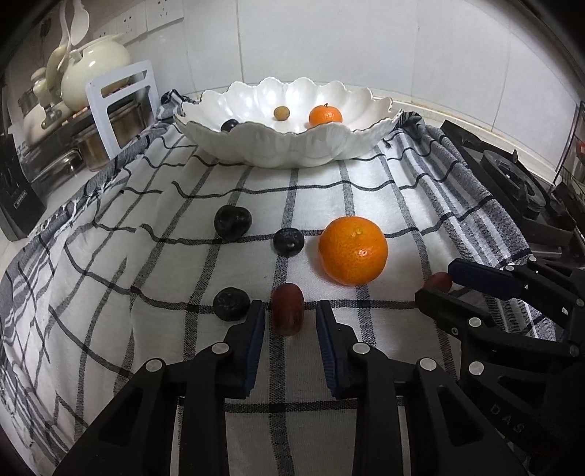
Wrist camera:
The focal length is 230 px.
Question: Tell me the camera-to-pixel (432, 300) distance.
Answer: 11.1 centimetres

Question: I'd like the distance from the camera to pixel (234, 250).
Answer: 16.6 centimetres

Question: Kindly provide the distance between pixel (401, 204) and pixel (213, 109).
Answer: 29.4 centimetres

